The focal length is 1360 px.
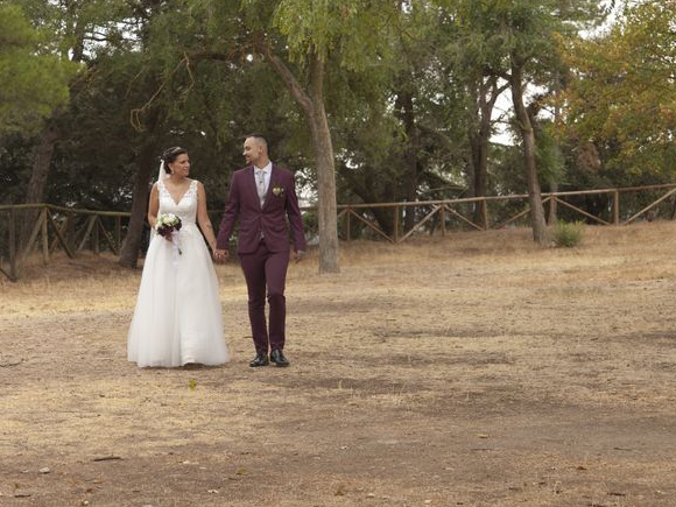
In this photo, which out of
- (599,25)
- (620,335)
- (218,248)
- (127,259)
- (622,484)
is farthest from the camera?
(599,25)

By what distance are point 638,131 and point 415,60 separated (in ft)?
21.7

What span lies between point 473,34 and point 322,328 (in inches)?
747

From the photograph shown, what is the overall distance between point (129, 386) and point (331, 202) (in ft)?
53.3

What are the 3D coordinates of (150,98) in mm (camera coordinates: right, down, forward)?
(-4003, -3317, 29174)

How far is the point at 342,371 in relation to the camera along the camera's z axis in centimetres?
1142

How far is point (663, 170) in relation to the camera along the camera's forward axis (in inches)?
1492

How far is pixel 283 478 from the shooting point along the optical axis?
6.81 metres

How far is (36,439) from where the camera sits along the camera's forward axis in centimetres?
811

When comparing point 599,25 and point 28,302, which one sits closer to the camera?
point 28,302

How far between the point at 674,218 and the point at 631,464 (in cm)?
3463

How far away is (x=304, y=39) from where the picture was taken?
16195 millimetres

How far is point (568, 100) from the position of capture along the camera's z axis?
3481 cm

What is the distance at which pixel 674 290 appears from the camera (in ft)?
63.3

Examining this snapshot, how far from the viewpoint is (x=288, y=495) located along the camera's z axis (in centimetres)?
636

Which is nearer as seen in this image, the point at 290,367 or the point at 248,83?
the point at 290,367

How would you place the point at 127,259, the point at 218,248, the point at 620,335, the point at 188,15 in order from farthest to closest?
the point at 127,259, the point at 188,15, the point at 620,335, the point at 218,248

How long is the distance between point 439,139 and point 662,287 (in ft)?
70.1

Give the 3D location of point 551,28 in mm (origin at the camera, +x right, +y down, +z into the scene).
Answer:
(5316, -5591, 33894)

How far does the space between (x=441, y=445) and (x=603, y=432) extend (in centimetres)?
106

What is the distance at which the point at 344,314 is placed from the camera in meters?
17.2

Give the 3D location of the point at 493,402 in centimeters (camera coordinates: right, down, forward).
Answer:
(109, 104, 952)

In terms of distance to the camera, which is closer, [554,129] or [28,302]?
[28,302]
